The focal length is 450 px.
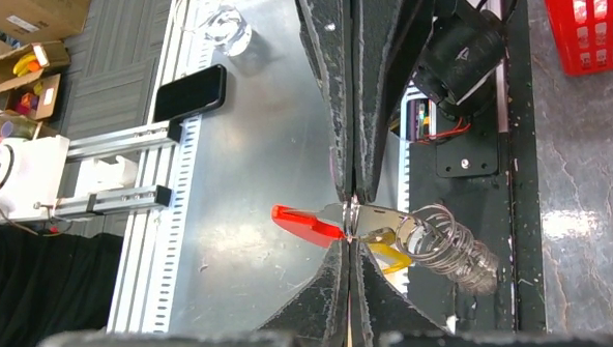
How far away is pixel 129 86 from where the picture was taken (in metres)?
2.323

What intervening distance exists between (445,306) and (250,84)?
1.466ft

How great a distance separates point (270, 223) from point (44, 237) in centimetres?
60.3

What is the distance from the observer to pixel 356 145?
0.134 metres

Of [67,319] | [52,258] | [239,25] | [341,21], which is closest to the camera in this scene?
[341,21]

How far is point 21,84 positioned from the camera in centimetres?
259.7

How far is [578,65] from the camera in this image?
0.438m

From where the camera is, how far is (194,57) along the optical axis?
808mm

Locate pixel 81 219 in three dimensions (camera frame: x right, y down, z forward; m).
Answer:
(-0.385, 0.080, 0.810)

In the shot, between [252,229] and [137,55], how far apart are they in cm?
203.4

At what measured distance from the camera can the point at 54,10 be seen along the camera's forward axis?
2.602 m

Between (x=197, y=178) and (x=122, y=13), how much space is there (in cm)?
221.4

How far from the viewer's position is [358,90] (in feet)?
0.419

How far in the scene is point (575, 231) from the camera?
0.418m

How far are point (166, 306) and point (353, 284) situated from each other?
2.019 feet

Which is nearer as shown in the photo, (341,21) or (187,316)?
(341,21)

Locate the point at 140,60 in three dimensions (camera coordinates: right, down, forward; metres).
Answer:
(-0.818, -0.559, 2.357)

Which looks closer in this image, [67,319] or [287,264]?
[287,264]

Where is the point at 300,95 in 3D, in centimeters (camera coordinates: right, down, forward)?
(-0.6, -11.1, 65.6)

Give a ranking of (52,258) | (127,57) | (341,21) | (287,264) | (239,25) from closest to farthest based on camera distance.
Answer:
1. (341,21)
2. (287,264)
3. (239,25)
4. (52,258)
5. (127,57)

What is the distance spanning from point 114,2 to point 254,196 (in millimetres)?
2456

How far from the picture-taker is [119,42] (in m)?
2.499

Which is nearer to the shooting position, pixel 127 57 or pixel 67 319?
pixel 67 319
